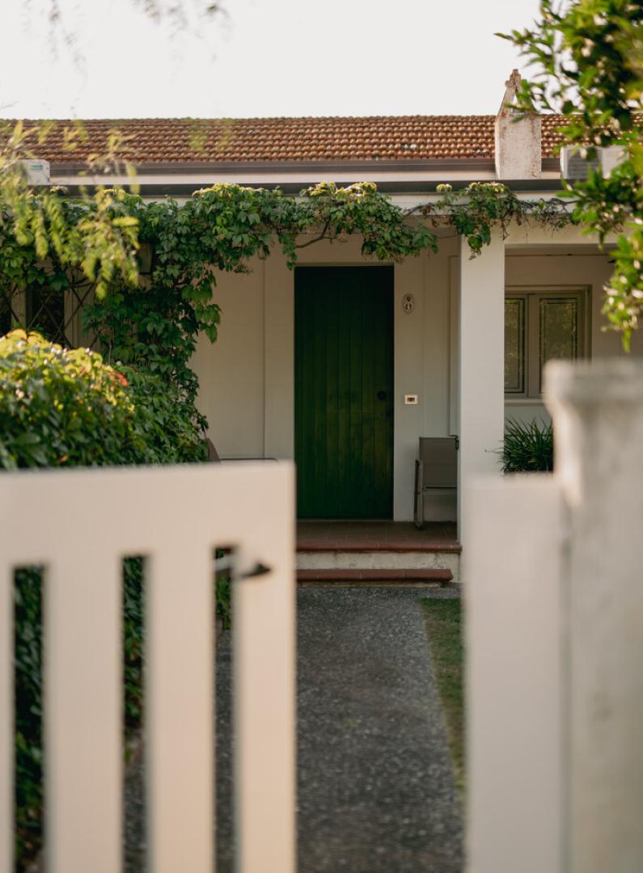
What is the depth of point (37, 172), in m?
8.047
